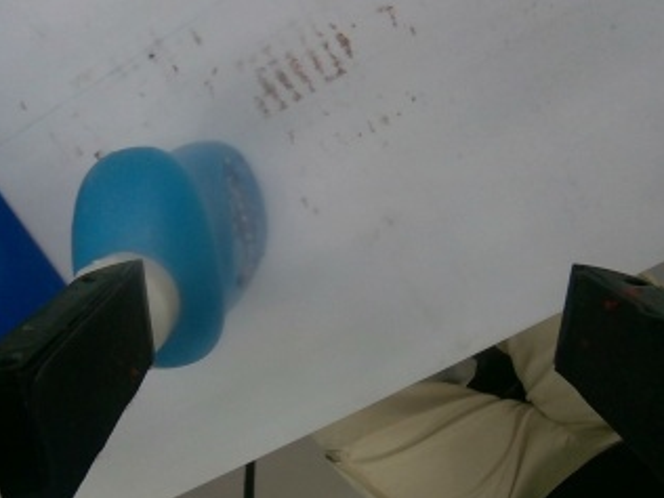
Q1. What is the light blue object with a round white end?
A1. A bottle with a white cap

Q2. Is the blue bottle at (175, 244) farther from the camera than the point at (253, 270)? True or false?
A2. False

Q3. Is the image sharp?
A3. No, the image is somewhat soft and grainy.

Q4. Between the point at (267, 221) and the point at (99, 291), what's closest to the camera?
A4. point at (99, 291)

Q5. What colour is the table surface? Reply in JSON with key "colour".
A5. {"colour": "white"}

Q6. What's the z-distance of the point at (78, 135) from the camera in centimetres? Roughly is fine. Digits only.
A6. 29

Q7. For this image, is the camera closer to the point at (114, 297) or not, when compared with the point at (585, 118)? True or false?
A7. True

